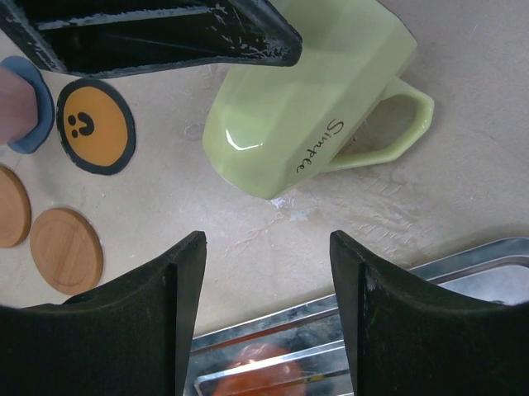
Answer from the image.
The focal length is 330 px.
<question>What lateral direction should the gripper take to retreat from the orange black-rimmed coaster at pixel (95, 125)?</question>
<answer>Right</answer>
<question>What is the camera-frame offset (left/right, up/down, forward/back) of the orange black-rimmed coaster at pixel (95, 125) relative to the blue-grey coaster at pixel (45, 114)? Answer in millimetres.</question>
<answer>56mm right / 15mm down / 15mm back</answer>
<question>Is the hand placed to the left of the yellow-green cup at pixel (289, 108)?</question>
<answer>Yep</answer>
<question>Depth from the camera, the yellow-green cup at pixel (289, 108) as reference: is the orange black-rimmed coaster at pixel (95, 125) farther or closer?</question>
<answer>Farther</answer>
